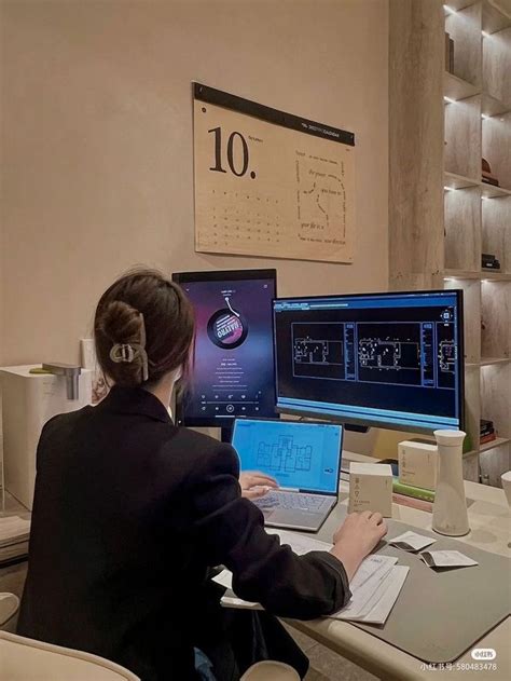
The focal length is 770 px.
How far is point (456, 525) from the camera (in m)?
1.711
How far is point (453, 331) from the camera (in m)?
1.885
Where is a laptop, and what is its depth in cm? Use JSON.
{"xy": [292, 467], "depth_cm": 195.6}
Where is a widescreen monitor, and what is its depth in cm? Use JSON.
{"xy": [373, 359], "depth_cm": 205.6}
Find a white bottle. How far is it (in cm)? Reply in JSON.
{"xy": [450, 486], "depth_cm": 171.8}
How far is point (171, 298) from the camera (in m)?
1.514
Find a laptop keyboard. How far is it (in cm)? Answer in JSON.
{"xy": [291, 501], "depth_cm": 187.2}
